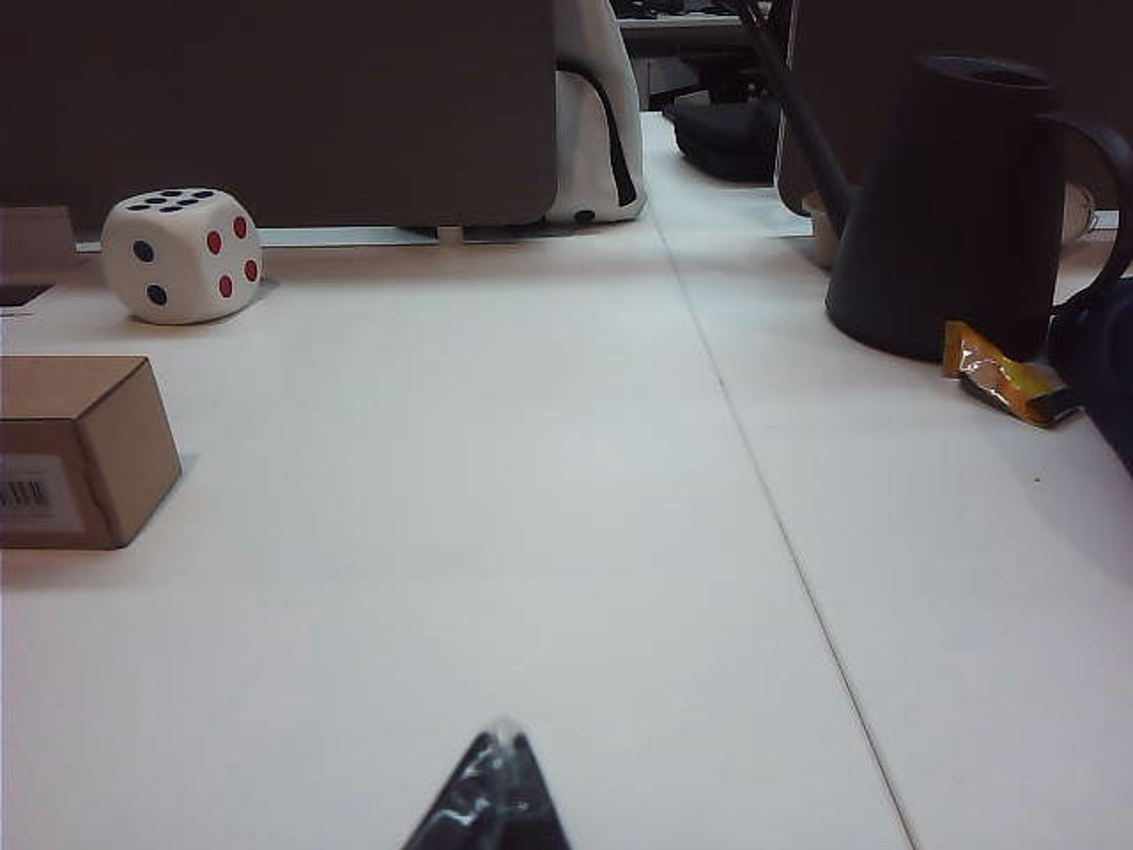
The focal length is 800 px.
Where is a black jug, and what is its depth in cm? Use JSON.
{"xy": [949, 229], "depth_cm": 49.4}
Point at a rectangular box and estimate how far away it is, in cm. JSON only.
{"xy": [89, 452], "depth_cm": 34.3}
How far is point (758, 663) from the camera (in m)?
0.302
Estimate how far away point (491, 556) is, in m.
0.358
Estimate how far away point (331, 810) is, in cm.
25.2
